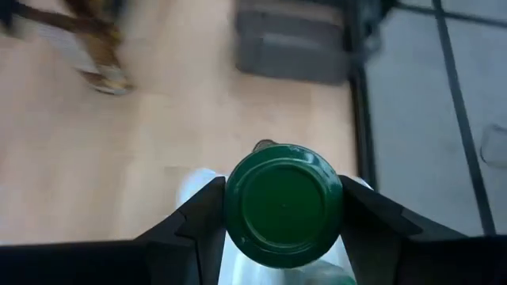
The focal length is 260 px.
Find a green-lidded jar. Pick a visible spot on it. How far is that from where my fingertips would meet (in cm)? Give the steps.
Where the fingertips would meet: pixel (281, 187), depth ≈ 10.9 cm
Green-lidded jar: pixel (283, 191), depth ≈ 8.9 cm
Forward = object depth - fingertip depth = 8.9 - 10.9 = -2.0 cm
Right of the fingertips ≈ -0.1 cm
Down from the fingertips ≈ -0.2 cm
Distance = √(forward² + right² + down²) = √((-2.0)² + (-0.1)² + (-0.2)²) = 2.0 cm
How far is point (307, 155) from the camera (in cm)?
9.1
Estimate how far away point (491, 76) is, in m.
1.670
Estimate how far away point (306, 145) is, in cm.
35.6
